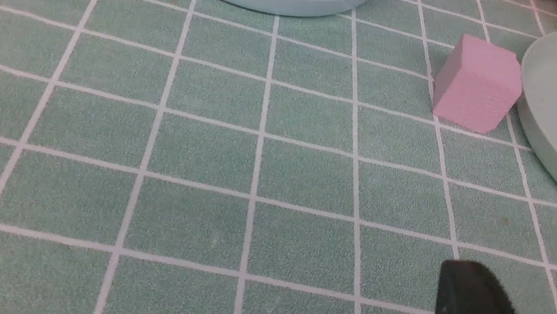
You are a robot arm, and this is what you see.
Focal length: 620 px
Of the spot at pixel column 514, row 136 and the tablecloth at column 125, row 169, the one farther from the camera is the spot at pixel column 514, row 136.
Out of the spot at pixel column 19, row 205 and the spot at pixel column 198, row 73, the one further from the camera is the spot at pixel column 198, row 73.
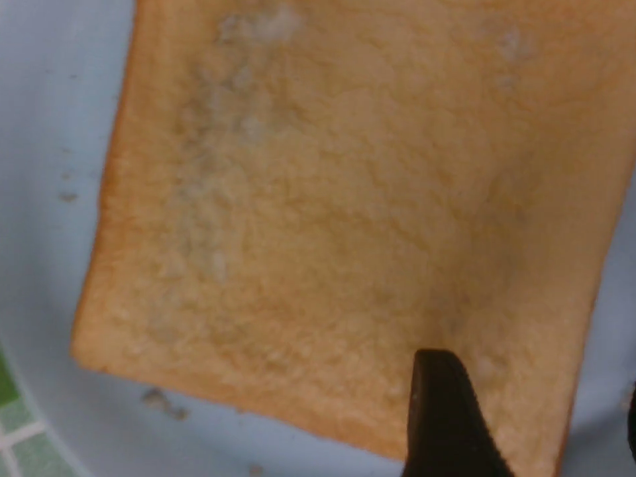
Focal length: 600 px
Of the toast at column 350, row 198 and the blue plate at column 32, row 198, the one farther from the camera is the blue plate.
